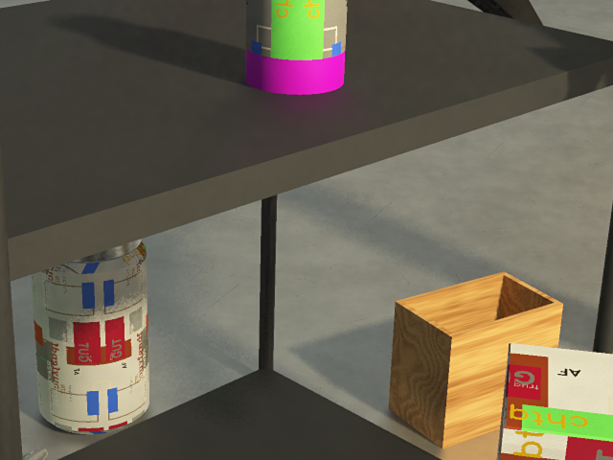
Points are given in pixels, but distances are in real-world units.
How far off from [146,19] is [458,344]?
1.000ft

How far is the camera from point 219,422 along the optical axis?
32.47 inches

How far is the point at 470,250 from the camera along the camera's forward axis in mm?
1138

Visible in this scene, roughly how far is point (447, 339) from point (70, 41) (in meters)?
0.333

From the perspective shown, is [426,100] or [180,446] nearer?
[426,100]

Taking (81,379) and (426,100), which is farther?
(81,379)

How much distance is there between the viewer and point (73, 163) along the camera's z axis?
0.436 m

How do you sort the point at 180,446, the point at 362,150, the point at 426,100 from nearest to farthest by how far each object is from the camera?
the point at 362,150, the point at 426,100, the point at 180,446

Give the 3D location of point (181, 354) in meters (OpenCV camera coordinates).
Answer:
(-0.095, 0.094, 0.939)

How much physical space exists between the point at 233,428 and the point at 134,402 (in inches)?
2.80

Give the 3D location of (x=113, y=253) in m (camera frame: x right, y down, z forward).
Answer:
(-0.122, 0.015, 0.785)

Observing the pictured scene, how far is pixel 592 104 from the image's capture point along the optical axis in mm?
1579

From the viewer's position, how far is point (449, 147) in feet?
4.620

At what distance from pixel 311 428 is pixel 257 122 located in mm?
378

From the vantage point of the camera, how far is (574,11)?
2.076 metres

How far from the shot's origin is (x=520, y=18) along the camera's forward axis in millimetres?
869

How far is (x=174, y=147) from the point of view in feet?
1.494

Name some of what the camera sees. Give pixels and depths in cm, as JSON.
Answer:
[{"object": "jar", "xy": [93, 340], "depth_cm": 79.8}, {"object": "bin", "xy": [467, 362], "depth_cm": 81.3}]
